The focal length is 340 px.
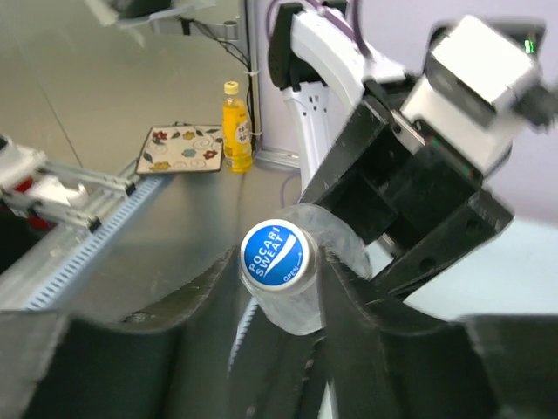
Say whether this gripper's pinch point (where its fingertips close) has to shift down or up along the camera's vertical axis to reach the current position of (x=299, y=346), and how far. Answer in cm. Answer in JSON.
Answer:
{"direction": "down", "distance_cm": 19.9}

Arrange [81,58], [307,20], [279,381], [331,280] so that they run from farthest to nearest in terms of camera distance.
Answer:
[81,58], [279,381], [307,20], [331,280]

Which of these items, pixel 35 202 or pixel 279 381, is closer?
pixel 279 381

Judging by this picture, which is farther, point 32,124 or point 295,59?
point 32,124

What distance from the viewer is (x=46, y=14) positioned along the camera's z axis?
4.216 feet

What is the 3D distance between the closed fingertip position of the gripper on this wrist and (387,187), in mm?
100

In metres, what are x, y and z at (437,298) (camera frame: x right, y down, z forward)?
(0.278, 0.157, 0.610)

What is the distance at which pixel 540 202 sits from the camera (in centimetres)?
77.7

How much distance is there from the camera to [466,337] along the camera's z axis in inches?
1.30

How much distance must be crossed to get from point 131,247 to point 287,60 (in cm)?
48.3

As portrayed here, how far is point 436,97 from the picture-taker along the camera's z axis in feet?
0.59

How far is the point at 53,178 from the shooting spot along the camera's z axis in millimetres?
833

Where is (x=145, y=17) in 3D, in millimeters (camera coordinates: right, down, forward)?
(-229, -324, 562)

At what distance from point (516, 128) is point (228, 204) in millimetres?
666

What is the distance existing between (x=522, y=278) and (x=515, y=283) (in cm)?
2.0

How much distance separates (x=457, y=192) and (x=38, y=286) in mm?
706

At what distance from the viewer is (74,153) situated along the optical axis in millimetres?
1102

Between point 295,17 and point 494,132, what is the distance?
332mm

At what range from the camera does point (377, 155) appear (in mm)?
217

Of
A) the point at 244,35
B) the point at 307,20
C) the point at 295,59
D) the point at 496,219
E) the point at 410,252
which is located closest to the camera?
the point at 496,219

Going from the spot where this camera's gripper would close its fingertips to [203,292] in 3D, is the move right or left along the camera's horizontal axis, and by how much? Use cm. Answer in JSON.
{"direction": "left", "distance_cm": 2.0}

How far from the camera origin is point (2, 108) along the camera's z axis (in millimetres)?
1354

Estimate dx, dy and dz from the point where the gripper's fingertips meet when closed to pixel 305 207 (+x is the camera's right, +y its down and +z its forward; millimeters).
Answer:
(14, -19, 37)

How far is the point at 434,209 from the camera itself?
0.20m

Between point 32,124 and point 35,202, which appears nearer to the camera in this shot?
point 35,202

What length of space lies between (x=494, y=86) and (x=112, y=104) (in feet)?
3.96

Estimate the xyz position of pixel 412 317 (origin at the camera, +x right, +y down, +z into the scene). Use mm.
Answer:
(27, 22, 70)
